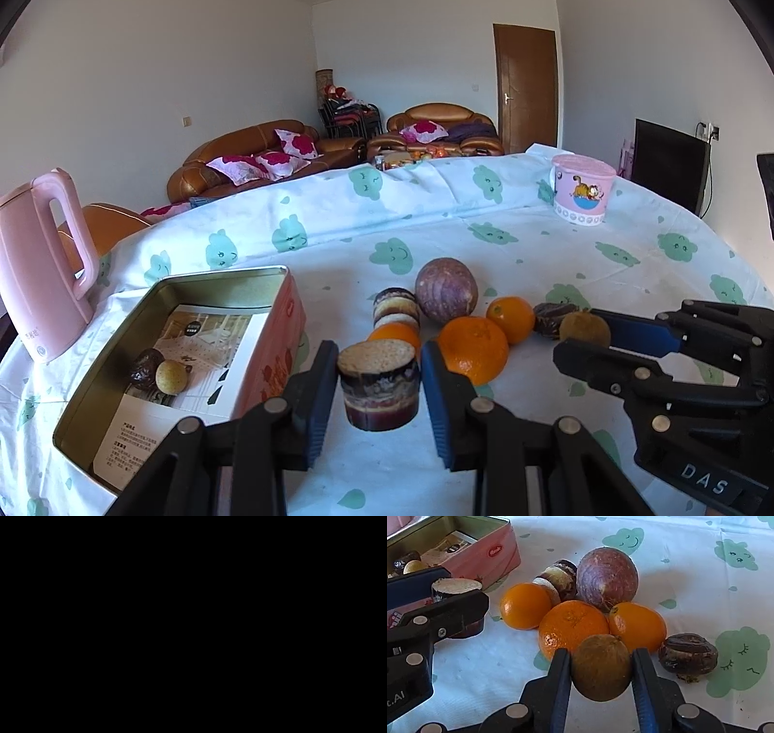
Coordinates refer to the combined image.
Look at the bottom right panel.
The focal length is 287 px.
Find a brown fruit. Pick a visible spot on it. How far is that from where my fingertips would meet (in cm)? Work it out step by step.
Where the fingertips would meet: at (600, 661), depth ≈ 12.9 cm
Brown fruit: at (601, 667), depth ≈ 10.7 cm
Ahead = object depth − fingertip depth = 10.7 − 12.9 = -2.2 cm
Right of the fingertips ≈ 0.0 cm
Down from the fingertips ≈ -0.4 cm
Distance = √(ahead² + right² + down²) = √((-2.2)² + 0.0² + (-0.4)²) = 2.2 cm
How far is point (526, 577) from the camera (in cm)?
27.3
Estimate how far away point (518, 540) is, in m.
0.338
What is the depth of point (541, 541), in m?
0.332
